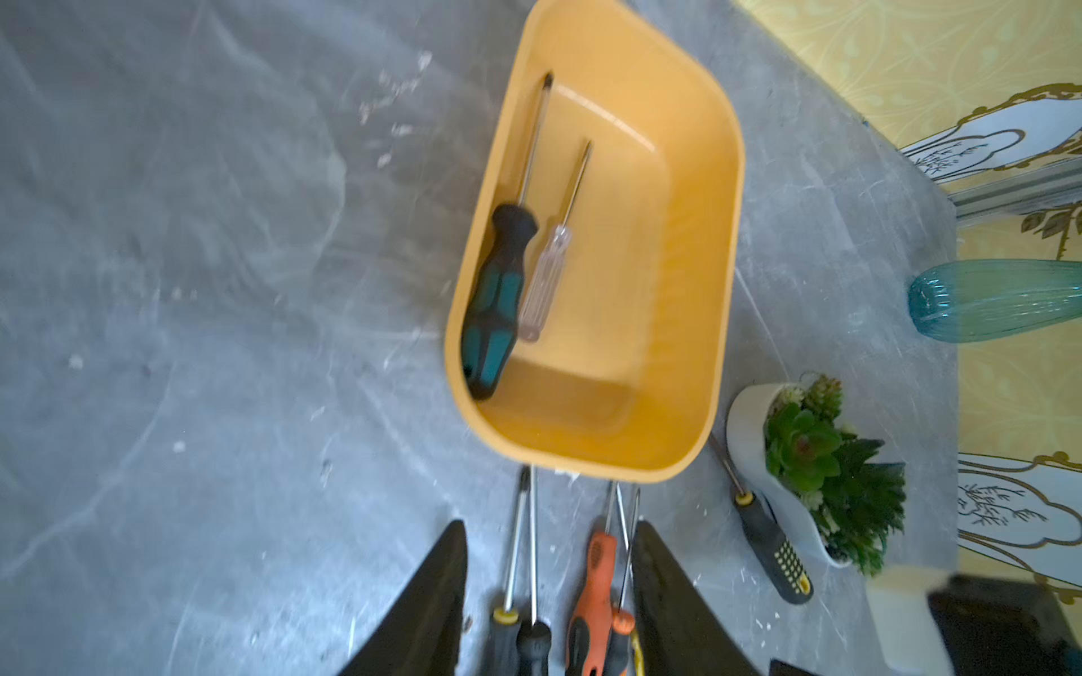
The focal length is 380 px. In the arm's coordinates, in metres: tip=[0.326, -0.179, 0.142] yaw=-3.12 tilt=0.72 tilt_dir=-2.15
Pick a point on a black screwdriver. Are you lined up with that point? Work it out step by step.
Black screwdriver: pixel (490, 327)
Spot straight below the gripper: (438, 446)
Offset right in the picture ≈ 0.020 m
Offset up in the picture ≈ 0.063 m
Picture right, in the arm's axes = (cos(yaw), sin(yaw)) = (cos(-3.12), sin(-3.12)) = (-1.000, -0.022)
Picture up, in the arm's axes = (-sin(yaw), cos(yaw)) = (0.022, -1.000)
Move = offset right * picture right + offset up * picture up = 0.020 * (-1.000, -0.022) + 0.063 * (0.022, -1.000) = (-0.019, -0.063) m
Goal = tip + move = (0.326, -0.179) + (-0.019, -0.063) = (0.307, -0.242) m
Distance to move = sqrt((-0.019)^2 + (-0.063)^2) = 0.066 m
Lined up (within 0.02 m)? 0.066 >= 0.02, so no
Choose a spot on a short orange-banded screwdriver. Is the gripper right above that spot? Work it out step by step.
Short orange-banded screwdriver: pixel (592, 618)
Spot straight below the gripper: (438, 446)
Offset right in the picture ≈ 0.093 m
Offset up in the picture ≈ -0.102 m
Picture right, in the arm's axes = (cos(yaw), sin(yaw)) = (cos(-3.12), sin(-3.12)) = (-1.000, -0.022)
Picture up, in the arm's axes = (-sin(yaw), cos(yaw)) = (0.022, -1.000)
Move = offset right * picture right + offset up * picture up = 0.093 * (-1.000, -0.022) + (-0.102) * (0.022, -1.000) = (-0.095, 0.100) m
Goal = tip + move = (0.326, -0.179) + (-0.095, 0.100) = (0.231, -0.079) m
Distance to move = sqrt((-0.095)^2 + 0.100^2) = 0.138 m
Lined up (within 0.02 m)? 0.138 >= 0.02, so no
